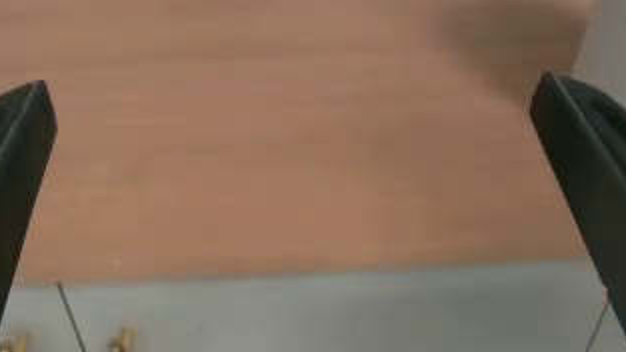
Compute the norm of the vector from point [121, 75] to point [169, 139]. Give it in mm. My estimate is 114 mm.
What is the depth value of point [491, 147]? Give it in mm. It's about 519 mm away.
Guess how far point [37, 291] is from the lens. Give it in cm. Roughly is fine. Maybe 43 cm.
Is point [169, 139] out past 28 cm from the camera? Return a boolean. True
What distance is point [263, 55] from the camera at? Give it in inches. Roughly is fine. 24 in, roughly.
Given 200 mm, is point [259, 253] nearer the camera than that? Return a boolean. False
